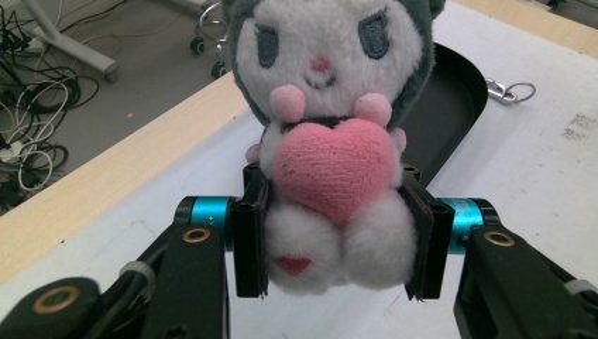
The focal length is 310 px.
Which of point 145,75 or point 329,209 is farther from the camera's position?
point 145,75

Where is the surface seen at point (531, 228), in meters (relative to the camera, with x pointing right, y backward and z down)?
(0.212, -0.277, 0.053)

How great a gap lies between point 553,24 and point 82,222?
69.5 cm

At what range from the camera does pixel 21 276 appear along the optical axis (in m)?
0.25

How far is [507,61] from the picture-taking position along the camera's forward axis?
403 millimetres

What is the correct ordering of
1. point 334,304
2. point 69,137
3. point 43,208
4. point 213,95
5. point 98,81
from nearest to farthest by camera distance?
point 334,304 < point 43,208 < point 213,95 < point 69,137 < point 98,81

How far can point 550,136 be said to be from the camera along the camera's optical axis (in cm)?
33.6

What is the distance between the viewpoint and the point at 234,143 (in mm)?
328

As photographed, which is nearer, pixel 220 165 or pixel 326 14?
pixel 326 14

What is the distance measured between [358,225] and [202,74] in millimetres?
1420

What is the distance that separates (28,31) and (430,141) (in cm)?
185.5

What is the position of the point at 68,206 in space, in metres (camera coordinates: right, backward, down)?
(-0.234, -0.308, 0.038)

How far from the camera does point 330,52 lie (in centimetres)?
7.1

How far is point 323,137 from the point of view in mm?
66

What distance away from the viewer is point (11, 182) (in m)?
1.03

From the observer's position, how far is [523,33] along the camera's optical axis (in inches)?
16.99

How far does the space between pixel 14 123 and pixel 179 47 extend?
0.72m

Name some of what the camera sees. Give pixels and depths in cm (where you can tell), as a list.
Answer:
- plush toy (332,134)
- black oval tray (453,106): 36.0 cm
